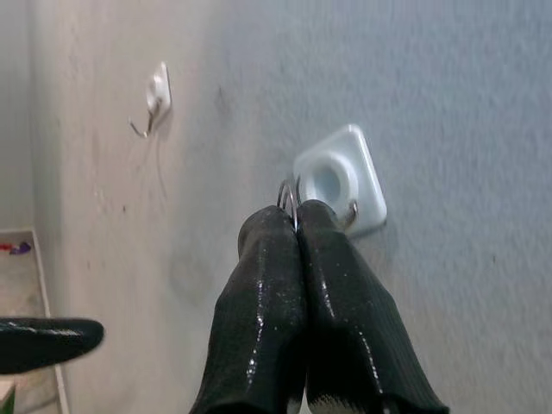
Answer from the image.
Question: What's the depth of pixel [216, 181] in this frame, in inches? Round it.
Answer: 9 inches

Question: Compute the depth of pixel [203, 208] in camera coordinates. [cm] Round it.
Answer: 24 centimeters

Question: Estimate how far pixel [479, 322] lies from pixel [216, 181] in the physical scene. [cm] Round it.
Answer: 17 centimeters

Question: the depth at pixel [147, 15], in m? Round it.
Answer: 0.34 meters

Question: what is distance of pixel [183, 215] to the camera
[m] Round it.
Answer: 0.27 meters

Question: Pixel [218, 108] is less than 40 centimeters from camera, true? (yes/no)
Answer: yes

